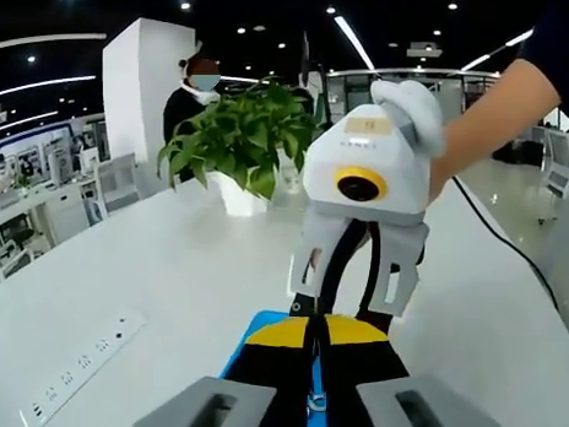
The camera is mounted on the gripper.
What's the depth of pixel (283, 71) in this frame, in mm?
4672mm
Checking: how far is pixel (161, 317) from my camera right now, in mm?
329mm
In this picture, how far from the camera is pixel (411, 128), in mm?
124mm
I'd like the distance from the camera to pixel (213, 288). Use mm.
391mm
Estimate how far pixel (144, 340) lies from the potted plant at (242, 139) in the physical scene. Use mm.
419mm
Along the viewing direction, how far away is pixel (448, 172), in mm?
193mm
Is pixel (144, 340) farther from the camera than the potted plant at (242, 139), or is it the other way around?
the potted plant at (242, 139)
